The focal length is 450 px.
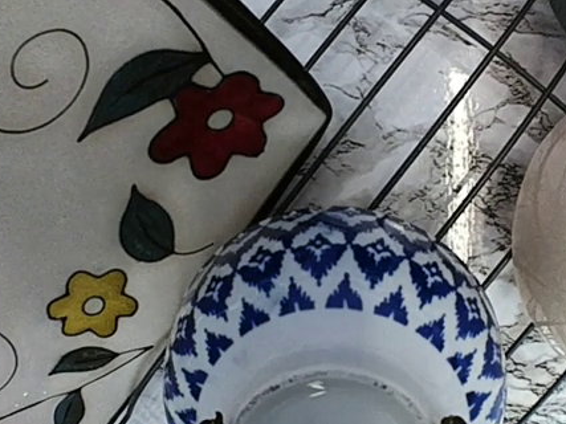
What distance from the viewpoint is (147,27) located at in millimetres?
102

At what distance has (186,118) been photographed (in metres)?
0.133

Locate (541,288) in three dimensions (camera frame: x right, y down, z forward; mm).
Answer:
(83, 25, 127)

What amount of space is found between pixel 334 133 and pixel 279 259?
9.5 cm

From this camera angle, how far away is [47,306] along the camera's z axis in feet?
0.460

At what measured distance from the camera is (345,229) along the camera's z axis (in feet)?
0.344

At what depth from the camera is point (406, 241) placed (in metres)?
0.103

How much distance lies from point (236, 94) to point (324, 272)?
0.213 feet

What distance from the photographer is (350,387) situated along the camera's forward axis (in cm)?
8.1

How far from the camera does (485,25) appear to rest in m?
0.169

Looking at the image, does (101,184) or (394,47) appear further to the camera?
(394,47)

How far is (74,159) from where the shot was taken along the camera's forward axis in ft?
0.386

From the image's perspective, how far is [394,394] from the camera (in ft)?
0.266

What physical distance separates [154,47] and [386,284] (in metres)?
0.082

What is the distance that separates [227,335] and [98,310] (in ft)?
0.255

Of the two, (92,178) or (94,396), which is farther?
(94,396)

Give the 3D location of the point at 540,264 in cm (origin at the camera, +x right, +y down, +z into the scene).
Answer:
(8.1, 1.7, 12.5)

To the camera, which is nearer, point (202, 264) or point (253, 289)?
point (253, 289)

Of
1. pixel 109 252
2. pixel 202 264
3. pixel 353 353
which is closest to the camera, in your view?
pixel 353 353

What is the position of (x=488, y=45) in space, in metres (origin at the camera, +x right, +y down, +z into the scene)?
(0.077, -0.064, 0.149)

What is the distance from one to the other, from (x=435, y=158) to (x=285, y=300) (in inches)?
4.26

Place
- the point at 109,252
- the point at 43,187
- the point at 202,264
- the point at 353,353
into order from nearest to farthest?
the point at 353,353 → the point at 43,187 → the point at 109,252 → the point at 202,264

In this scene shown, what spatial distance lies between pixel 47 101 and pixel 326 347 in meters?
0.090
